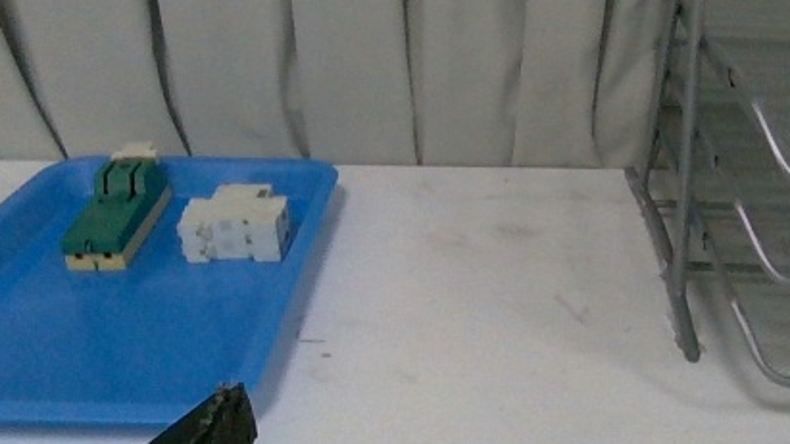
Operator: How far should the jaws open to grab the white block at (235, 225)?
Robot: roughly 3.3 in
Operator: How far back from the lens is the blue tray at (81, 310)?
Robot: roughly 21.5 in
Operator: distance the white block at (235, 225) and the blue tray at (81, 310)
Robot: roughly 4.8 in
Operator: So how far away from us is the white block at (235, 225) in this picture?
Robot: roughly 23.3 in
